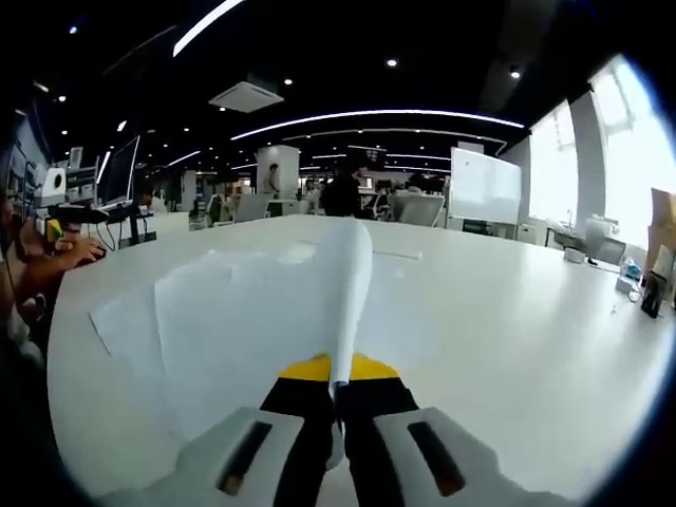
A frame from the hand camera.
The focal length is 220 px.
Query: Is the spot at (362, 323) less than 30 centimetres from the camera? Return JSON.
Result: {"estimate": true}
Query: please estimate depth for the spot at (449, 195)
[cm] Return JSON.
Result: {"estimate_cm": 163.1}
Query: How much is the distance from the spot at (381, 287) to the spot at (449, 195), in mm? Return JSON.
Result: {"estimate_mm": 1677}
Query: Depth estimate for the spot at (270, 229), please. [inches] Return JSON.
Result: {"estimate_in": 28.8}
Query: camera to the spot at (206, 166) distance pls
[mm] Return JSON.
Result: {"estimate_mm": 4546}
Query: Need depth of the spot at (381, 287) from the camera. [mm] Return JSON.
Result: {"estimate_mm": 297}
